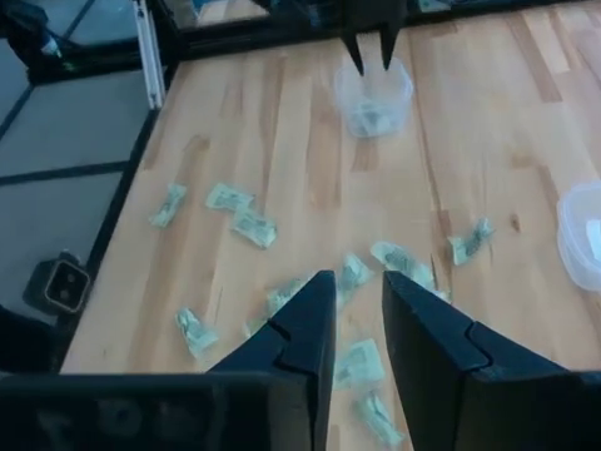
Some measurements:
Tell me: the surface at (224, 227) or the surface at (463, 279), which is nearer the camera? Answer: The surface at (463, 279).
Which of the surface at (10, 224) and the surface at (396, 157) is at the front, depth-wise? Answer: The surface at (396, 157).
In this picture, how far from the camera is the surface at (507, 149)? Answer: Around 43.3 cm.
For this image, determine the depth of the surface at (397, 157). Answer: Around 46.3 cm.
camera to the surface at (137, 317) distance pls Answer: Around 42.3 cm.
Now find how far the surface at (10, 224) is from the surface at (137, 317). Answer: Around 177.4 cm.
